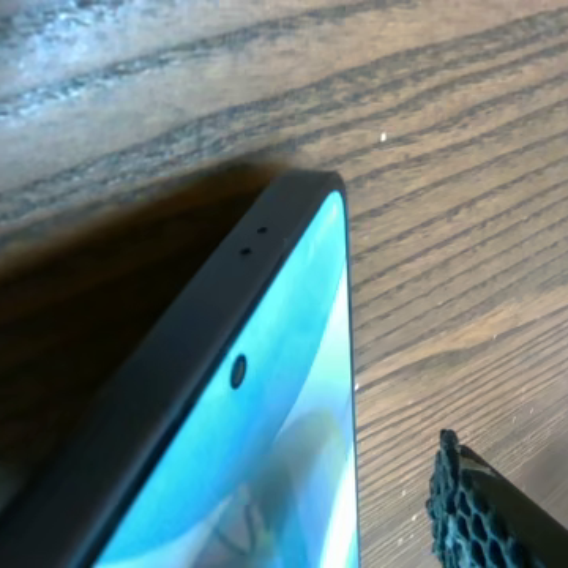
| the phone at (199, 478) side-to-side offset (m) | 0.012 to the left |
